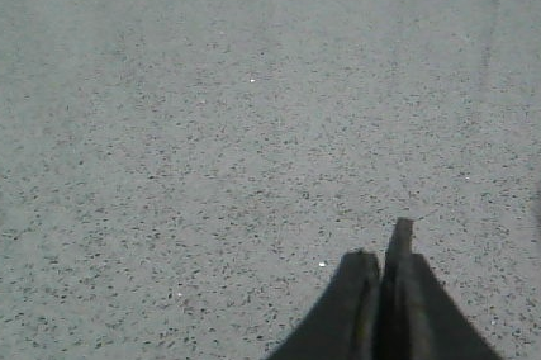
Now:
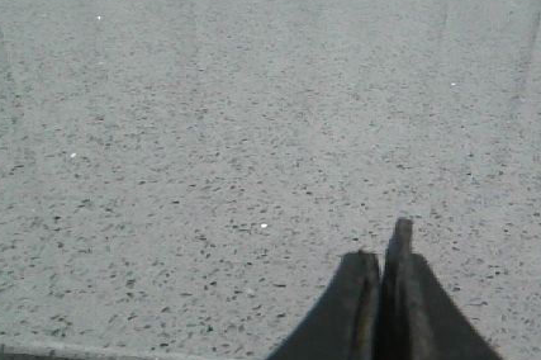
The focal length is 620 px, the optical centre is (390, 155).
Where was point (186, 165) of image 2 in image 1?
[140, 316]
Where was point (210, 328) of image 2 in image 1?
out of view
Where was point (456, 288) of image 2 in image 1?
out of view
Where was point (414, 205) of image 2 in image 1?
hidden
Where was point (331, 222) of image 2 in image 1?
out of view
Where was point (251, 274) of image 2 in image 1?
out of view
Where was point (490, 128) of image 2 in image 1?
[436, 222]
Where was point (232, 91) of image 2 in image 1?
[183, 203]
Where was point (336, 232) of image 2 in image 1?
out of view
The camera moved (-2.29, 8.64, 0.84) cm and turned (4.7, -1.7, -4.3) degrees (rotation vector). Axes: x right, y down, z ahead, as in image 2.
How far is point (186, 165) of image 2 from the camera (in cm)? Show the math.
Same point in image 1: (140, 316)
Lens distortion: small
Without the rotation = (140, 316) rotated by (-4.7, 1.7, 4.3) degrees = (142, 350)
Parallax in y = 350 - 165 = 185 px
Pixels from centre = 350 - 155 = 195 px
Depth = (focal length × move down - pixels from centre × move ahead) / parallax = (620 × 8.64 - 195 × 0.84) / 185 = (5356.8 - 163.8) / 185 = 5193 / 185 = 28.1 cm
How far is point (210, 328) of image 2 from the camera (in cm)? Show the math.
Same point in image 1: out of view, so can't triangulate
Depth ≈ 19.6 cm
